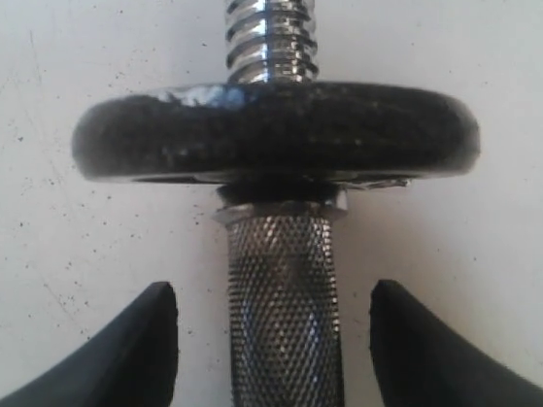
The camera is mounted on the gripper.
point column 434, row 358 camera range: 89 mm.
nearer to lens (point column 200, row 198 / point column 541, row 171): Point column 200, row 198.
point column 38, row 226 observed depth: 130 mm.
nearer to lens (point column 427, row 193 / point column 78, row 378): Point column 78, row 378.
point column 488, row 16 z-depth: 173 mm.
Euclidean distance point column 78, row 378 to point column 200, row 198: 65 mm.
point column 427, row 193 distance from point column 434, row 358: 78 mm.
